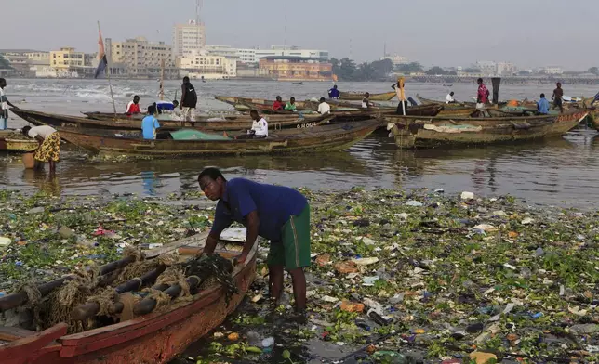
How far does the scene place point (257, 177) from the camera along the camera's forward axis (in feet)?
47.2

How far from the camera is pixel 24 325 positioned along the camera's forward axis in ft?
14.3

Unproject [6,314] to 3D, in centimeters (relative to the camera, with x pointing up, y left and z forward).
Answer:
(-90, 200, 424)

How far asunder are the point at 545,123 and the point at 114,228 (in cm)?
1863

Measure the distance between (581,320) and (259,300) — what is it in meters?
2.97

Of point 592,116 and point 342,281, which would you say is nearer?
point 342,281

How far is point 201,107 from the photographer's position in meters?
42.6

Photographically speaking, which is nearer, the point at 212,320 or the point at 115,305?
the point at 115,305

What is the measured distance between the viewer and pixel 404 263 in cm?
713

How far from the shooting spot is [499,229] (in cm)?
866

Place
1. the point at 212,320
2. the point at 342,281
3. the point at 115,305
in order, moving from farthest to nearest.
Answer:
the point at 342,281, the point at 212,320, the point at 115,305

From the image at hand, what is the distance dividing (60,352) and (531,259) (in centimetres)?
549

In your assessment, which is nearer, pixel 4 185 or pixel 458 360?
pixel 458 360

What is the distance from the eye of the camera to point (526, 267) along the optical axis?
692cm

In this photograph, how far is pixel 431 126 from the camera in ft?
65.6

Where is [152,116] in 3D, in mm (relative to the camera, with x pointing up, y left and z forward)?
(1675, 3766, 15875)

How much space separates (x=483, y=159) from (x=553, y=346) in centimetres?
1400

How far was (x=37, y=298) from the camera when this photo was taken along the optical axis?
4.34 meters

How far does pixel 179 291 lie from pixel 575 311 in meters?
3.64

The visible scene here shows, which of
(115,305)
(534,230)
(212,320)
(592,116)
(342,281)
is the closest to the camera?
(115,305)

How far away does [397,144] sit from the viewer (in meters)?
19.8

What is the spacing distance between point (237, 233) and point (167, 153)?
382 inches

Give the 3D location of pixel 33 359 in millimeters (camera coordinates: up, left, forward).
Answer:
(-1004, 1502, 3504)
